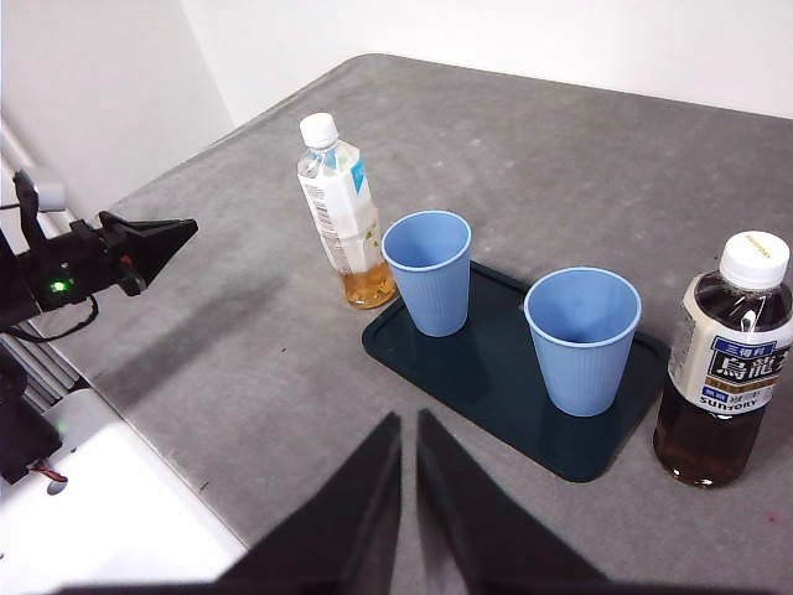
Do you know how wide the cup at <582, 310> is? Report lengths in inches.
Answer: 2.9
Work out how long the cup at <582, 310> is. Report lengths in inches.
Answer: 4.6
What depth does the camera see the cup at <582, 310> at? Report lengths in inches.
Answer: 18.3
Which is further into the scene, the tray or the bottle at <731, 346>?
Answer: tray
